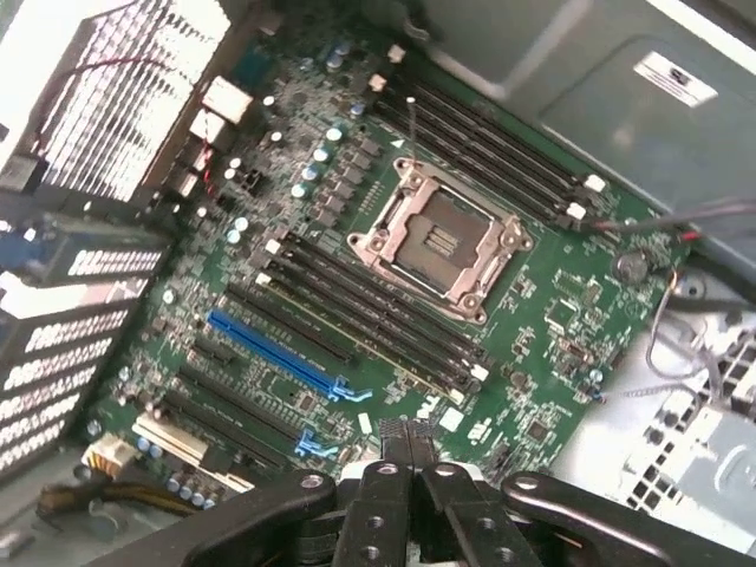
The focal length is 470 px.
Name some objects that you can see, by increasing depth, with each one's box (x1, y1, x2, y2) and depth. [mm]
1. metal computer case: [363, 0, 756, 280], 202 mm
2. green computer motherboard: [83, 2, 686, 480], 300 mm

